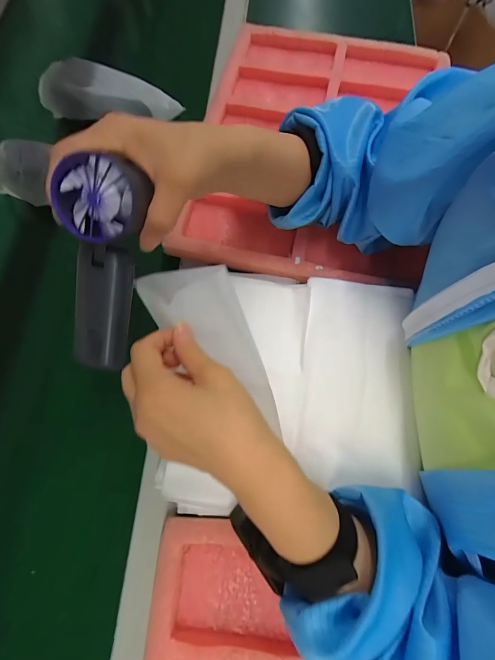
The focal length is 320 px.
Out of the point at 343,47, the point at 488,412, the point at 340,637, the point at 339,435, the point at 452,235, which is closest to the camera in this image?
the point at 340,637

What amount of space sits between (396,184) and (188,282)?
0.629 feet

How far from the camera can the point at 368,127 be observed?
0.325 m

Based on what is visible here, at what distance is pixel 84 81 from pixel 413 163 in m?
0.460

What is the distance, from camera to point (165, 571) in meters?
0.284

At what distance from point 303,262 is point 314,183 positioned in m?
0.091

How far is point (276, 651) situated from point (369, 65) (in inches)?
29.75

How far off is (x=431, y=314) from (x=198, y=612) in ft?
1.079

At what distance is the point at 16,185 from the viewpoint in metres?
0.414

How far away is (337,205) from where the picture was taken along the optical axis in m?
0.348

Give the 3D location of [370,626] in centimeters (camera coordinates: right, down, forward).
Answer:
(7.4, 17.9, 19.5)

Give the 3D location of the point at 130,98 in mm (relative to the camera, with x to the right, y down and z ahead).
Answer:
(-162, -320, 448)

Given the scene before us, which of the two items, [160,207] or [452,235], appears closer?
[160,207]

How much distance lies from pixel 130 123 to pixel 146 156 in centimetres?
2.2

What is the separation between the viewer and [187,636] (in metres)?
0.273

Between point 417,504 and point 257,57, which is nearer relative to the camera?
point 417,504

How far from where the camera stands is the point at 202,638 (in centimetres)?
27.3

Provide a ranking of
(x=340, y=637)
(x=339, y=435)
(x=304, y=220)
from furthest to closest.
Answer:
1. (x=304, y=220)
2. (x=339, y=435)
3. (x=340, y=637)

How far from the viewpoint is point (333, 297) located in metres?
0.347

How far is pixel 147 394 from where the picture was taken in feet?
0.666

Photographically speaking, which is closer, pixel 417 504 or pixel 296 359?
pixel 417 504

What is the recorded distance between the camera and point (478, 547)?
0.197 m

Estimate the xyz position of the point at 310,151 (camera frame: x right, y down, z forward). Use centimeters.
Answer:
(6.0, -17.2, 31.2)
